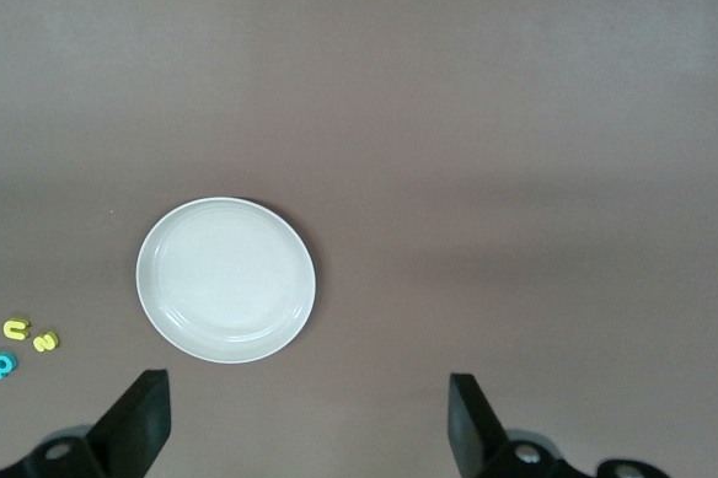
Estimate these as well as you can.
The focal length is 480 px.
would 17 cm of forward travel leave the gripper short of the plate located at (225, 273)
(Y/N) Y
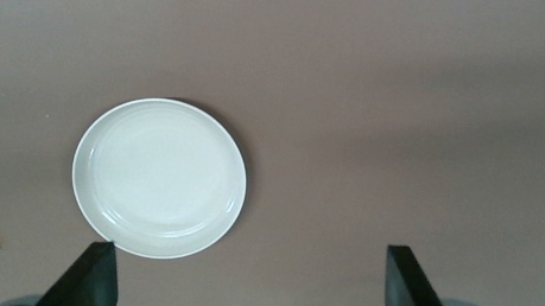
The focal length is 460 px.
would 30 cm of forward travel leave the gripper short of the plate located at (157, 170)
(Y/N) Y
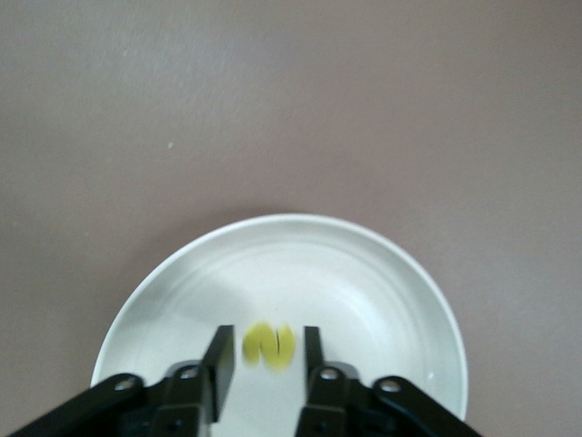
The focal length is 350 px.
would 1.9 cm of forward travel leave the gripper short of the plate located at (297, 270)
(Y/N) Y
